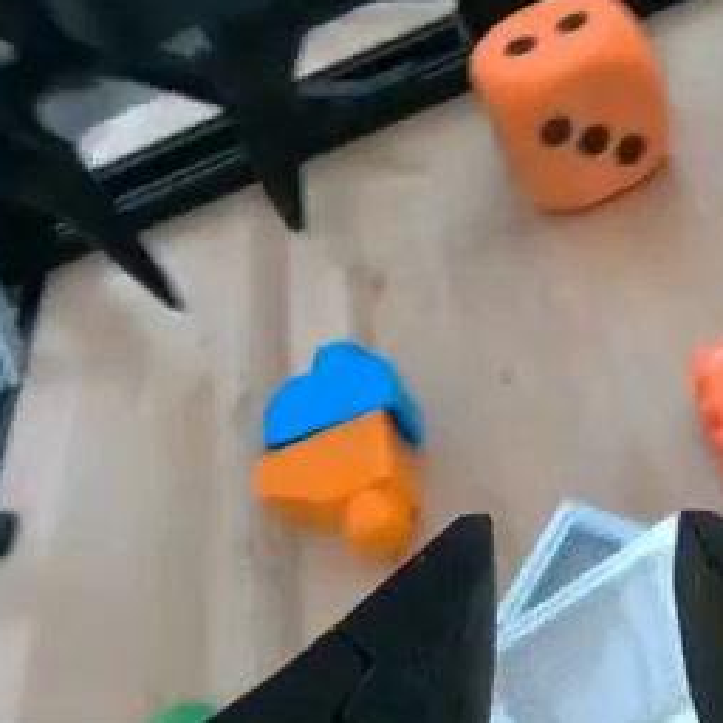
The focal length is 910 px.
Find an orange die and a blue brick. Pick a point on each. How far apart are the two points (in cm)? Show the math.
Orange die: at (566, 80), depth ≈ 42.5 cm
Blue brick: at (348, 388), depth ≈ 41.0 cm
Offset across the image ≈ 17.5 cm
Depth offset = 42.5 - 41.0 = 1.5 cm
Distance = sqrt(offset across the image^2 + depth offset^2) = sqrt(17.5^2 + 1.5^2) = 17.6 cm
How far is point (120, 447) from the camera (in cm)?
48.9
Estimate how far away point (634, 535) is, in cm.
32.9
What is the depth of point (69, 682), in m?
0.400
